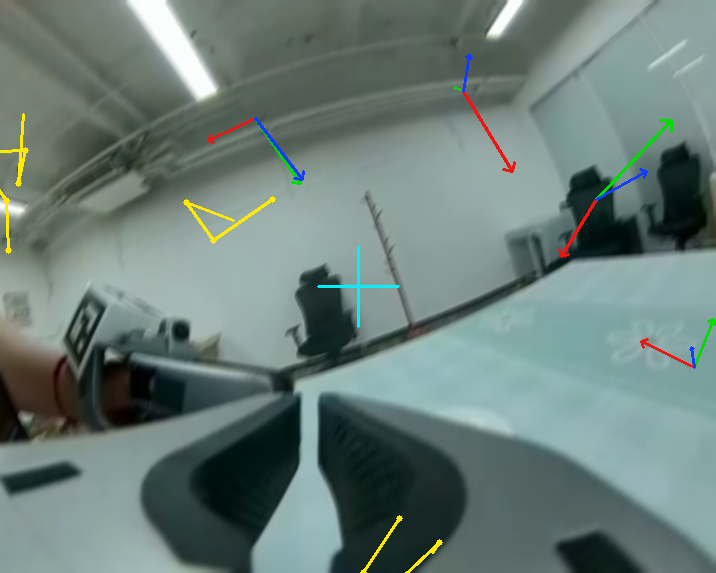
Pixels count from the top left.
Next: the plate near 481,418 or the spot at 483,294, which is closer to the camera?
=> the plate near 481,418
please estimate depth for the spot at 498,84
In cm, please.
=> about 289 cm
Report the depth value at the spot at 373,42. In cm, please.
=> about 255 cm
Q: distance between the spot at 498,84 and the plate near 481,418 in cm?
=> about 442 cm
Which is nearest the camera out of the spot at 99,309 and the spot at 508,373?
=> the spot at 99,309
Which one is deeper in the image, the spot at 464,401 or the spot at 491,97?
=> the spot at 491,97
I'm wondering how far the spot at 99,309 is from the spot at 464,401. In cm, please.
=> about 49 cm
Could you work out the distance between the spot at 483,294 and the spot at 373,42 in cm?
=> about 368 cm
